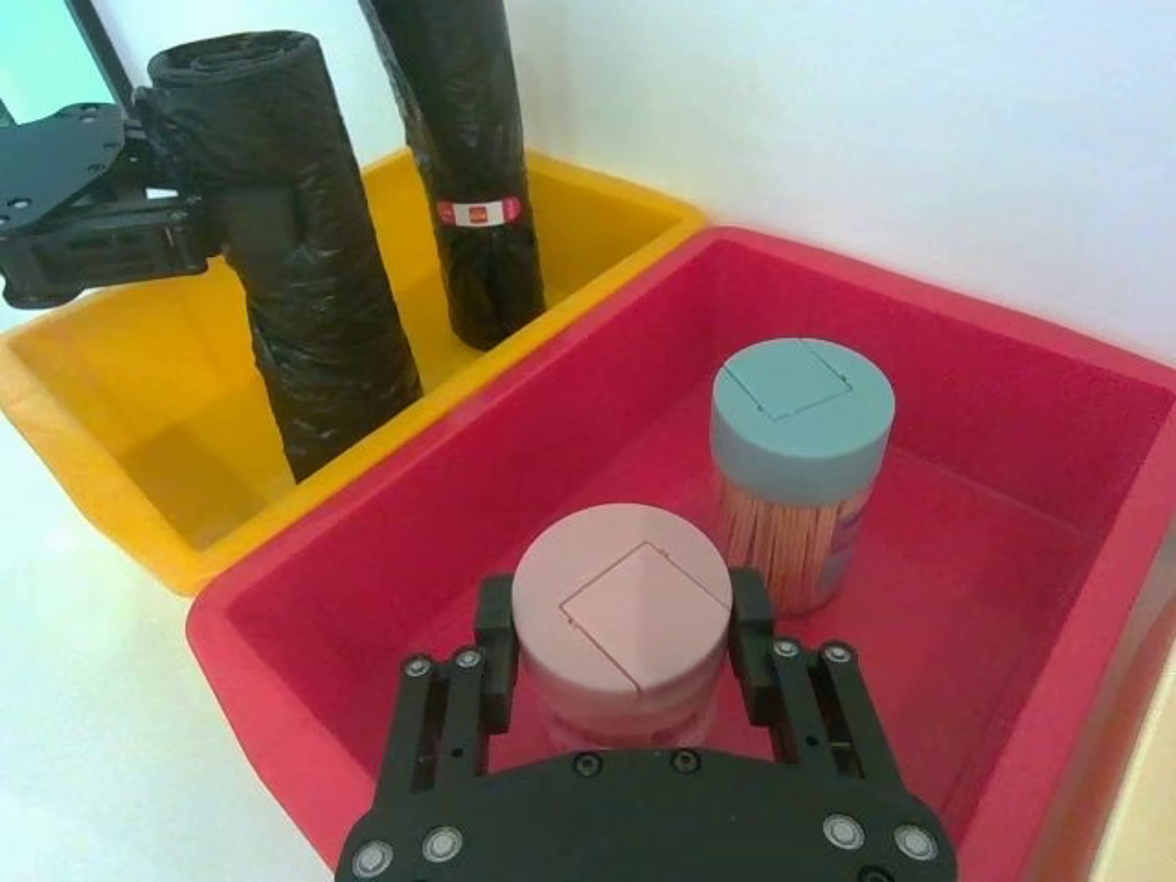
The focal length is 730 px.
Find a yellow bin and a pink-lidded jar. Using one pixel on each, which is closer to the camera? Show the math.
Yellow bin: pixel (133, 390), depth ≈ 30.9 cm
Pink-lidded jar: pixel (621, 587), depth ≈ 15.5 cm
Depths: 15.5 < 30.9
Closer to the camera: pink-lidded jar
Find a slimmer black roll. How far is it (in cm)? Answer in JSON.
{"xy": [243, 120], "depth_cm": 18.8}
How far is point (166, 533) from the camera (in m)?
0.20
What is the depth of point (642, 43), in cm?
28.5
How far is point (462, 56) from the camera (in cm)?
24.9
